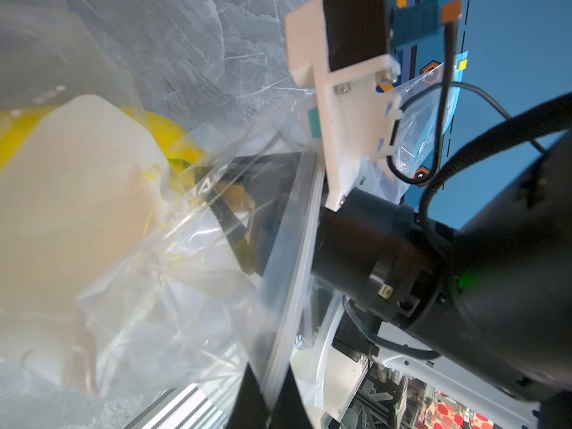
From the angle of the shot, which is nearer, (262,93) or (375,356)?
(262,93)

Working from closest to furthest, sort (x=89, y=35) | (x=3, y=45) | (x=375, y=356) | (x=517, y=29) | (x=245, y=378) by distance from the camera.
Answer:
(x=245, y=378)
(x=3, y=45)
(x=89, y=35)
(x=375, y=356)
(x=517, y=29)

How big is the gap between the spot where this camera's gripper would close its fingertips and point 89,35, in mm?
233

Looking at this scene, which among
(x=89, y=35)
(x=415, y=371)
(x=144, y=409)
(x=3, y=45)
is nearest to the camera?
(x=3, y=45)

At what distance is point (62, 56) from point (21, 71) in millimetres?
26

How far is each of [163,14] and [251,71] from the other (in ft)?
0.342

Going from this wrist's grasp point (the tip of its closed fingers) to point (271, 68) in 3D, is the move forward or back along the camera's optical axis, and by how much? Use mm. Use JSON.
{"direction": "forward", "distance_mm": 210}

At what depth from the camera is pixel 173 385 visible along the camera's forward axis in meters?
0.270

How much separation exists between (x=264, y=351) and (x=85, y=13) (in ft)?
0.788

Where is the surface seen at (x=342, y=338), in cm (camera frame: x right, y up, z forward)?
(8.7, -18.3, 39.0)

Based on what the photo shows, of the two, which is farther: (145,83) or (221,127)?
(221,127)

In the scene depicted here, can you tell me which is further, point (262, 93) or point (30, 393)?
point (262, 93)

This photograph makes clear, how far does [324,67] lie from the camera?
0.309ft

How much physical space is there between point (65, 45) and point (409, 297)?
266mm

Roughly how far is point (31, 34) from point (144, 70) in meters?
0.069

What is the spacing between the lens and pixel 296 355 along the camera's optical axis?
34.2cm

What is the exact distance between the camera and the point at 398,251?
0.418ft

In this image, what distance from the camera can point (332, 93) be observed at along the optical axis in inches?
3.89

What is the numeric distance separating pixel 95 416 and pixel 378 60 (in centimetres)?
33.9

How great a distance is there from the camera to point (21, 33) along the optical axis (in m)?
0.140

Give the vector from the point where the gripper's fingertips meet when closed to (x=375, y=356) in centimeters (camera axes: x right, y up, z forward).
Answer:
(13.5, -14.4, 26.6)

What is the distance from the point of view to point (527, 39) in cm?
41.6

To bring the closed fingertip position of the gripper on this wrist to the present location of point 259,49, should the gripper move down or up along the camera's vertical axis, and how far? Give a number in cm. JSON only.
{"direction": "up", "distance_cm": 23.6}

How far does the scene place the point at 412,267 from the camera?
0.125 m

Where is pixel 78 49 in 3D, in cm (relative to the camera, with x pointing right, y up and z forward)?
(-15.1, 11.2, 16.2)

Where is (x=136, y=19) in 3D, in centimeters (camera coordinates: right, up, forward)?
(-12.3, 15.0, 18.6)

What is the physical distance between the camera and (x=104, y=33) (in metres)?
0.172
